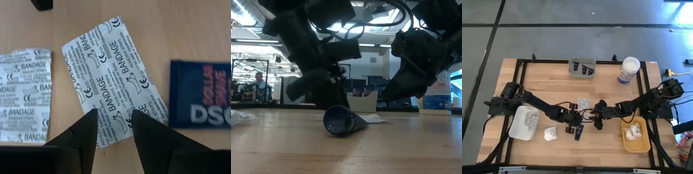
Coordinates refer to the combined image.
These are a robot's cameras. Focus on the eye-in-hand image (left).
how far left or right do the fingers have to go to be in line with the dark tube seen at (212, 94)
Right by 58 mm
